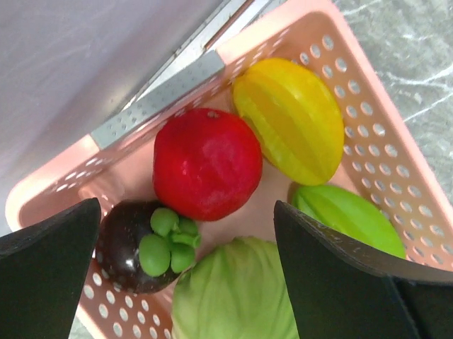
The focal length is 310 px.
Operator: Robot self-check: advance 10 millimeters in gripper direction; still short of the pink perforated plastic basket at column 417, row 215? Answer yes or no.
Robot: yes
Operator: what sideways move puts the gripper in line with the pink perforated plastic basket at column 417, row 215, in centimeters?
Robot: right 14.6 centimeters
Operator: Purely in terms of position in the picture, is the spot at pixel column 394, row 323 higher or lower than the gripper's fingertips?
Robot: lower
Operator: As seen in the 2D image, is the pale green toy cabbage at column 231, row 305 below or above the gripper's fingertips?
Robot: below
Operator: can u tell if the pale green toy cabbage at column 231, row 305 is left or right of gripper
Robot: right
